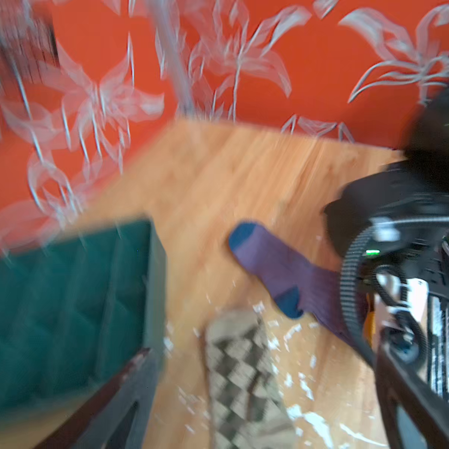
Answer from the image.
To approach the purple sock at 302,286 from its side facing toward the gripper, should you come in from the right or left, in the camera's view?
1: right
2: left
2

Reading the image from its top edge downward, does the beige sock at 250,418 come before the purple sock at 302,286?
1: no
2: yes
1

